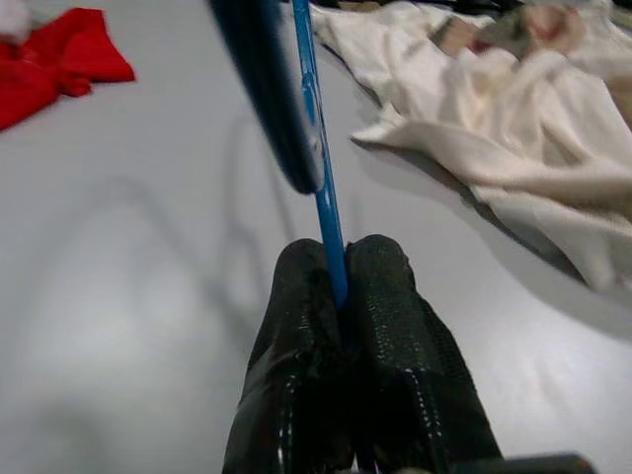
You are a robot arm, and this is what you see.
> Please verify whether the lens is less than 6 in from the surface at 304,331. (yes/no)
Yes.
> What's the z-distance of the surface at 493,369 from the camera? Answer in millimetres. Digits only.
160
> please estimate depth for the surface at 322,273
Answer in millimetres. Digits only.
77
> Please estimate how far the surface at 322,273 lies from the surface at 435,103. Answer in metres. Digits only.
0.256
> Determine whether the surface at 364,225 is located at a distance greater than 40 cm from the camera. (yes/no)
No.
